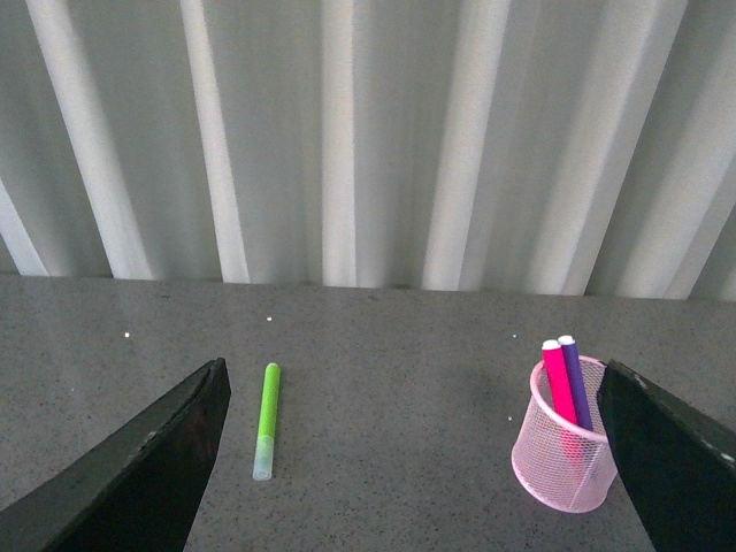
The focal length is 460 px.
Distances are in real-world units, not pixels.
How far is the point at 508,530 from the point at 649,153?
0.503 m

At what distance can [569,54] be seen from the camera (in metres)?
0.525

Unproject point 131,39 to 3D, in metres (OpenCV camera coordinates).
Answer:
(-0.267, -0.273, 0.512)

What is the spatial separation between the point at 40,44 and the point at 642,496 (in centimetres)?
63.5

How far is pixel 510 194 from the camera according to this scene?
62.4 cm

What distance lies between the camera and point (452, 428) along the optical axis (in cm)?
44.7

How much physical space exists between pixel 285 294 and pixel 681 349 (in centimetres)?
51.8

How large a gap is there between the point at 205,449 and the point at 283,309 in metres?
0.525

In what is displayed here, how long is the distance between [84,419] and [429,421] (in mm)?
333

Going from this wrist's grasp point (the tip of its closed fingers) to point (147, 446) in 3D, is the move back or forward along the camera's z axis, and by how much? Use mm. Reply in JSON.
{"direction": "back", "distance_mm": 32}

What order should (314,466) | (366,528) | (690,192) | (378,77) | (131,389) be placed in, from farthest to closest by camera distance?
(690,192) > (378,77) > (131,389) > (314,466) > (366,528)

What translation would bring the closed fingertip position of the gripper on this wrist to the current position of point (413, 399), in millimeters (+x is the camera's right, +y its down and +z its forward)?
(38, 101, 376)

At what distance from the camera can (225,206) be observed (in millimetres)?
587

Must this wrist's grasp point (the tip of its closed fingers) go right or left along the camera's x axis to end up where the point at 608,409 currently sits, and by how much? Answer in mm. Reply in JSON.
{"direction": "right", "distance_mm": 42}

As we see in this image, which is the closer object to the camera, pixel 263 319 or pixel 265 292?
pixel 263 319

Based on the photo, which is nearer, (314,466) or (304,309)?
(314,466)

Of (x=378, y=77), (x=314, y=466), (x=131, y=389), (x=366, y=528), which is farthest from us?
(x=378, y=77)

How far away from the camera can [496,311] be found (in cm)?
62.9

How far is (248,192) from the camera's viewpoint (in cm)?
58.5

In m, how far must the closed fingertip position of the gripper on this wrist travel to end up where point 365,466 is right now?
0.334

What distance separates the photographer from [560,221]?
62.0cm

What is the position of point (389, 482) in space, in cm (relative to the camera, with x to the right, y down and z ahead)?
(1.8, 17.2, 39.2)

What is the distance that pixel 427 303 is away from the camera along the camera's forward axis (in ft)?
2.090

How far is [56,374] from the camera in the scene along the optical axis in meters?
0.484

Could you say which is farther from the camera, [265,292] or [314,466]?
[265,292]

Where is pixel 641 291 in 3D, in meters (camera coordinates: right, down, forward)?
(0.407, 0.014, 0.680)

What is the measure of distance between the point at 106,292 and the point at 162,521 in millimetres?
636
